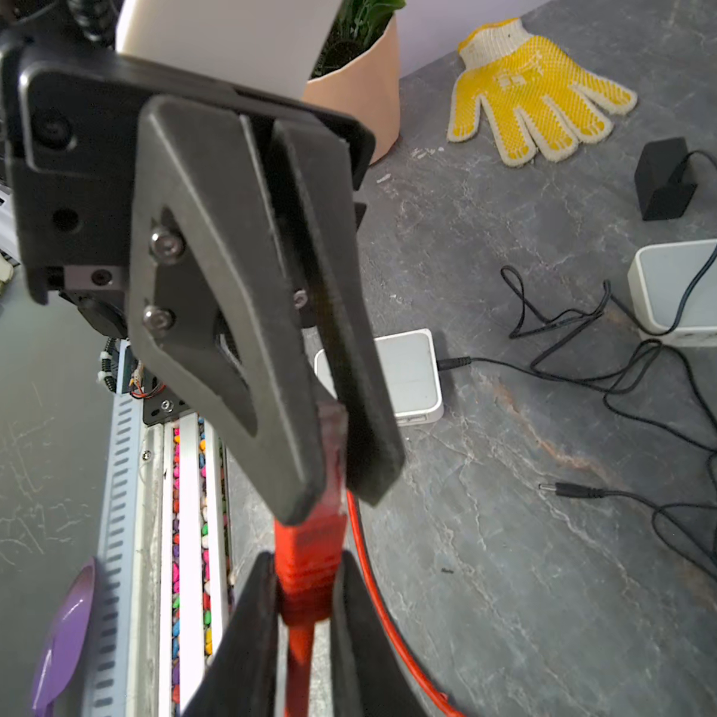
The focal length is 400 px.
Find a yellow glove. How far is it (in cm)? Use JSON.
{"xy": [531, 88], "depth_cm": 44.3}
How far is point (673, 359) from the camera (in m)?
0.28
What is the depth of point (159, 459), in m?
0.41
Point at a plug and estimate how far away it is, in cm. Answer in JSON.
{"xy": [662, 177], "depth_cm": 31.0}
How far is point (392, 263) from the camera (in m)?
0.41
